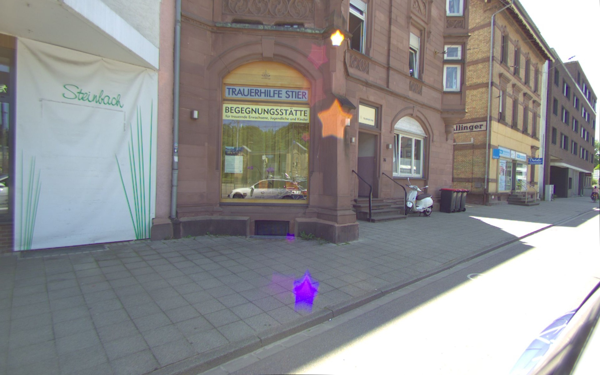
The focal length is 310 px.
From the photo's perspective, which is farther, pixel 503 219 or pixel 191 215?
pixel 503 219

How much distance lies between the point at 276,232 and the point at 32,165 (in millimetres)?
4604

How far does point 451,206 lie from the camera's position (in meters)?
13.9

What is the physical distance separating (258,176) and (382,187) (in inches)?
216

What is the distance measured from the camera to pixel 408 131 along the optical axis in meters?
13.0

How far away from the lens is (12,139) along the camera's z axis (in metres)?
4.86

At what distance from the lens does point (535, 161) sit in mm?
25182

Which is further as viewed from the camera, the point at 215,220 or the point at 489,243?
the point at 489,243

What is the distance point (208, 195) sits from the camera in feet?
23.0

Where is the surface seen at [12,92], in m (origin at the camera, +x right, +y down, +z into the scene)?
(-4.47, -1.38, 4.88)

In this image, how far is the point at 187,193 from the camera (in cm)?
671

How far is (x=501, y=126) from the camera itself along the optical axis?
66.9ft

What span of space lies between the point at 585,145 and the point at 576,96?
37.6ft

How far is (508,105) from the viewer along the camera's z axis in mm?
21170

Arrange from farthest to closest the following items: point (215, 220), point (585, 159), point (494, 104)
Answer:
point (585, 159) → point (494, 104) → point (215, 220)

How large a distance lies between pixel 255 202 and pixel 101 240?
10.3ft

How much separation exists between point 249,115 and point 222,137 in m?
0.93

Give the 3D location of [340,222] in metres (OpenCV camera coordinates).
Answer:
(0.96, 0.82, 6.72)

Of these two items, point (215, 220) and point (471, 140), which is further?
point (471, 140)

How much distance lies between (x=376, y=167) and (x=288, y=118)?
5154 mm

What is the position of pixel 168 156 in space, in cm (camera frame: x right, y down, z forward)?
(-263, -54, 643)

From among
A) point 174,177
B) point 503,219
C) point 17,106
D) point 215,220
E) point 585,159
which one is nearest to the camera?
point 17,106

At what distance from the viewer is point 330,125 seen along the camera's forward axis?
702 cm
